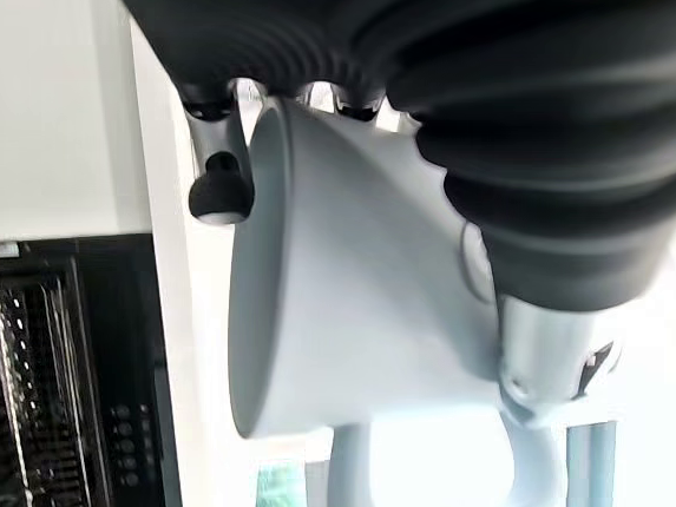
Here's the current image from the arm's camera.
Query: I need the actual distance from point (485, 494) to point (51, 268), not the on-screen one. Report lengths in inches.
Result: About 20.6 inches
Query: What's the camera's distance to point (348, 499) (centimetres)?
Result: About 8.8 centimetres
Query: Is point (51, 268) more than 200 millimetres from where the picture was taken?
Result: Yep
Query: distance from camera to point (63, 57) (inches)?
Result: About 17.4 inches
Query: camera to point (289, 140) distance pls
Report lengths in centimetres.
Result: About 9.4 centimetres
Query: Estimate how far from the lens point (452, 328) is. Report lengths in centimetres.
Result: About 9.3 centimetres
